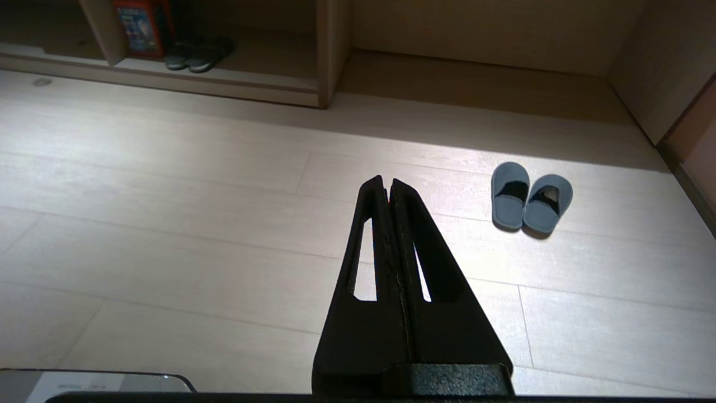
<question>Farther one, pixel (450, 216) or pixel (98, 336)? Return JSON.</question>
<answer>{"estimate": "pixel (450, 216)"}</answer>
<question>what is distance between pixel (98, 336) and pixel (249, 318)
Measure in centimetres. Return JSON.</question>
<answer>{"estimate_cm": 29.7}</answer>
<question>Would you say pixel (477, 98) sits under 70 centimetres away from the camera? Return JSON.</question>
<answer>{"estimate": false}</answer>
